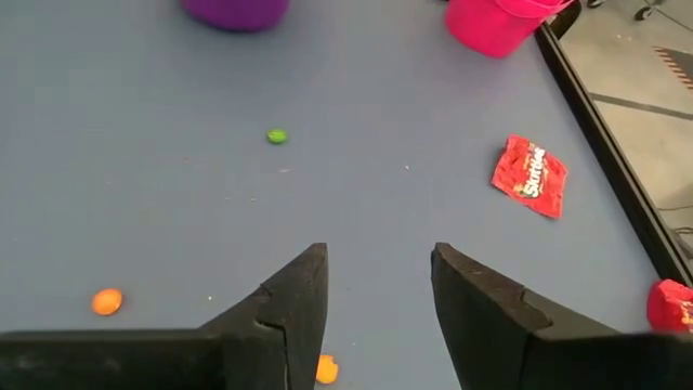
Would the red candy packet at column 531, row 173 turn out narrow enough for fingers spreading to 5 inches?
A: Yes B: No
A: Yes
I need the orange candy at column 106, row 301 at the red candy packet at column 531, row 173. Do I move it left or right in the picture?
A: right B: left
A: right
To reach where the red candy packet at column 531, row 173 sits, must the orange candy at column 106, row 301 move closer to the camera or farther from the camera?
A: closer B: farther
B: farther
